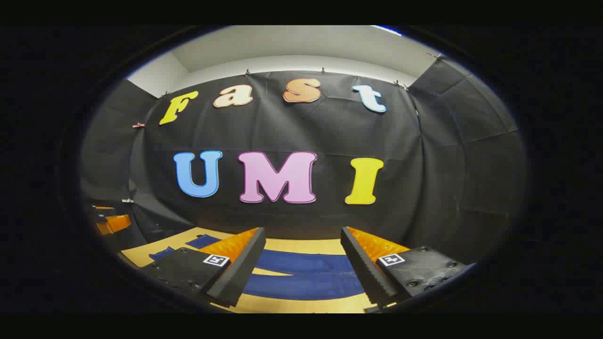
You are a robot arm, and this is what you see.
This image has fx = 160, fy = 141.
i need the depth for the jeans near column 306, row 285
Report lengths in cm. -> ~41.5 cm
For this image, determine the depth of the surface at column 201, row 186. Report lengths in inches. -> ~25.0 in
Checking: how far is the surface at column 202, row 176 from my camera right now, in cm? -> ~62.9 cm
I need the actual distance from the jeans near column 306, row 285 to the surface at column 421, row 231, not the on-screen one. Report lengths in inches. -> ~25.2 in
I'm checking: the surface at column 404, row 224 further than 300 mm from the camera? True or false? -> True
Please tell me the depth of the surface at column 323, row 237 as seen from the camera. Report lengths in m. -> ~0.767 m
